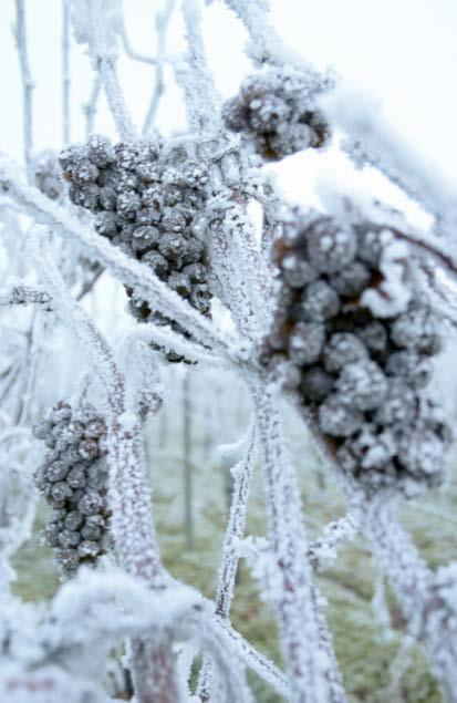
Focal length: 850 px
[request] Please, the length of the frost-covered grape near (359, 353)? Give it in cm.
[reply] 10.5 centimetres
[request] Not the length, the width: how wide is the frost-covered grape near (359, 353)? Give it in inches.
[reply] 2.2 inches
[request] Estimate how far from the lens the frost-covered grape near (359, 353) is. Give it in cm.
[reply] 29.1 centimetres
